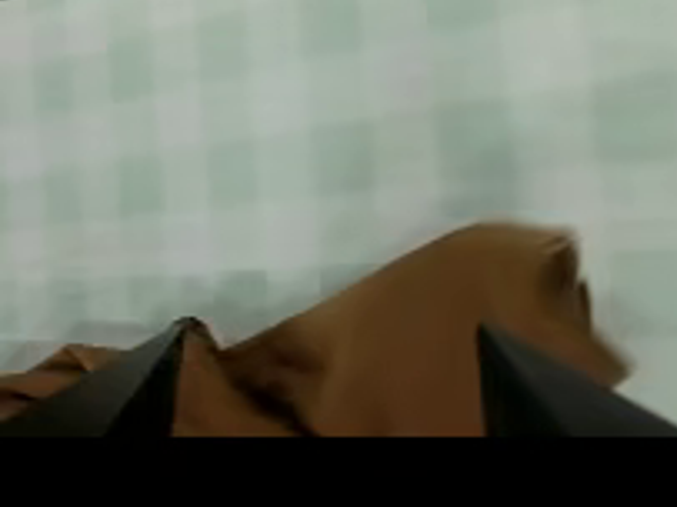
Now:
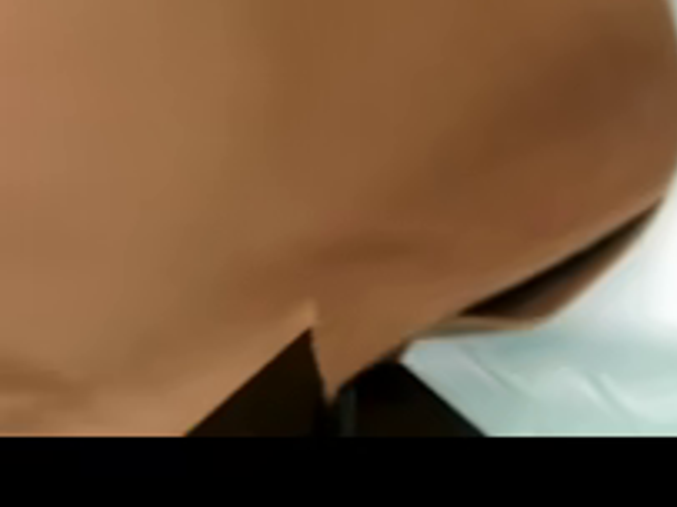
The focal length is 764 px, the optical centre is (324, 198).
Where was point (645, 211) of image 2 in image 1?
out of view
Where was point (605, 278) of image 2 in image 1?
out of view
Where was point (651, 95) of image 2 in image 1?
out of view
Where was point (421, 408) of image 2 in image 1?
on the gripper
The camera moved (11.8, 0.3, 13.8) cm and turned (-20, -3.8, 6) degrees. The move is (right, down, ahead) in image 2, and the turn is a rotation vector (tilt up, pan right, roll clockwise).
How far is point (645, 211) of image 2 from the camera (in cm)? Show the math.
In image 1: out of view, so can't triangulate
Depth by eye ≈ 20.8 cm
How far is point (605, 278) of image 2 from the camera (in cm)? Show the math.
In image 1: out of view, so can't triangulate
Depth by eye ≈ 22.0 cm
